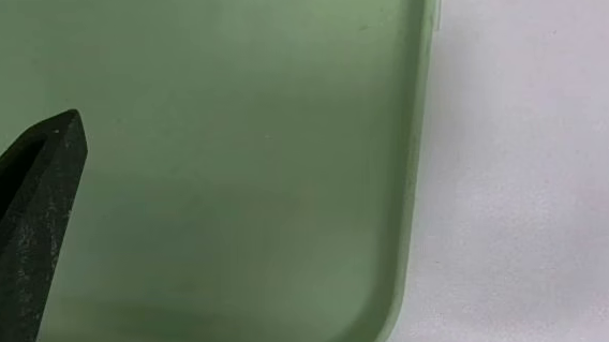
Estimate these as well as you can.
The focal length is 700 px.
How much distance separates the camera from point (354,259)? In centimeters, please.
About 20.9 cm from the camera.

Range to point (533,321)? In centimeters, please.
Its depth is about 20.9 cm.

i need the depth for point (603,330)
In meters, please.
Roughly 0.209 m from the viewpoint.

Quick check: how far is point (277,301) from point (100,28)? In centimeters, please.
My estimate is 9.9 cm.

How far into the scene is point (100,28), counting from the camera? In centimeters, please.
Estimated at 21.0 cm.

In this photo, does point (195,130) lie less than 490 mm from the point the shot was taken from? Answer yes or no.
yes

